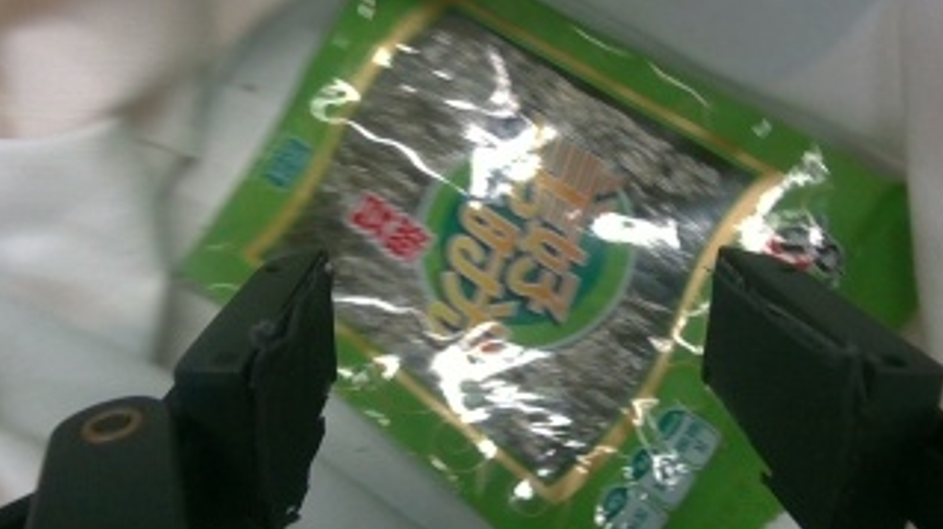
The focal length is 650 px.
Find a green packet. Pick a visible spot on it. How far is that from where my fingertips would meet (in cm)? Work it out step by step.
Where the fingertips would meet: at (516, 294), depth ≈ 11.2 cm
Green packet: at (521, 178), depth ≈ 14.9 cm
Ahead = object depth − fingertip depth = 14.9 − 11.2 = 3.7 cm
Right of the fingertips ≈ 0.4 cm
Down from the fingertips ≈ -2.5 cm
Distance = √(ahead² + right² + down²) = √(3.7² + 0.4² + (-2.5)²) = 4.5 cm
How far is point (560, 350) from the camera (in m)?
0.140
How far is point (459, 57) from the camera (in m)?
0.157
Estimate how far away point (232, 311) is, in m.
0.080
